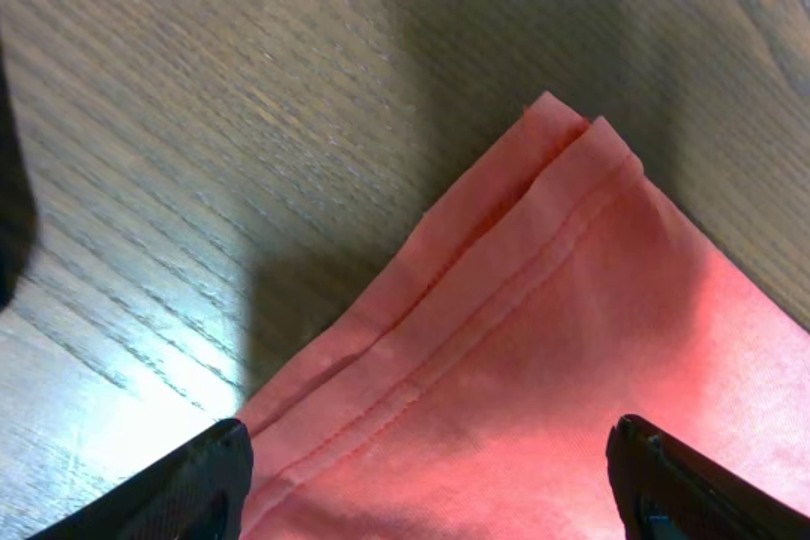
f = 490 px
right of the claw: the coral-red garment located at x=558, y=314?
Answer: yes
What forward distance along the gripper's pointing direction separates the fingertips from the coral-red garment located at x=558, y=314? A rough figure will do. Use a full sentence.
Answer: Measured along the approach axis, the fingertips are short of the coral-red garment located at x=558, y=314 by 2 inches.
